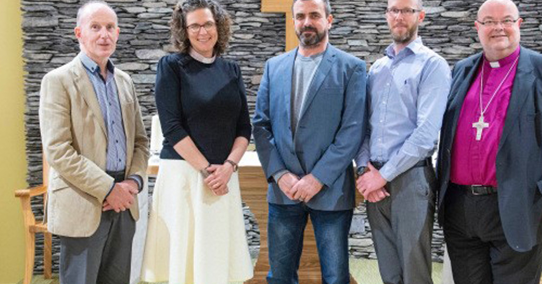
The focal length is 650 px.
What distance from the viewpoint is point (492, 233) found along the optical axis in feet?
8.02

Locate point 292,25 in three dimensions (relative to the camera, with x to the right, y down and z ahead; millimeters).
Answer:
(139, -761, 4264)

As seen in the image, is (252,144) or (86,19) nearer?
(86,19)

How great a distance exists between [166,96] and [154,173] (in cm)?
91

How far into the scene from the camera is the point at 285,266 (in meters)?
2.72

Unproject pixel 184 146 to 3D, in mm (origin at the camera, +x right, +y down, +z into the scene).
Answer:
(-338, 18, 2567)

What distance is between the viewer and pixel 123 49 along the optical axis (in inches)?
193

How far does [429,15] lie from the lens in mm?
4890

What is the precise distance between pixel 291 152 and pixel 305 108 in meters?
0.19

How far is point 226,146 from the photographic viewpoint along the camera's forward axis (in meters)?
2.64

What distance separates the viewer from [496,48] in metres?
2.45

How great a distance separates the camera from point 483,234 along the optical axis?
246 centimetres

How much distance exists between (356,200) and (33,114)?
2758 millimetres

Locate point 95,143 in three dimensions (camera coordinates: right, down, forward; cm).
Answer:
(-68, 1, 254)

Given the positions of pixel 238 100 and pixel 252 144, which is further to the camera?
pixel 252 144

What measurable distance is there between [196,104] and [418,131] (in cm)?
87

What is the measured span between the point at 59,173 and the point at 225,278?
2.51 feet

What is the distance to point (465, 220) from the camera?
8.23 ft

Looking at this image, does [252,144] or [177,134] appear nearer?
[177,134]

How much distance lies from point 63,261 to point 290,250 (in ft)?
2.94

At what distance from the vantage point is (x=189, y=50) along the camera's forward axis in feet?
8.65
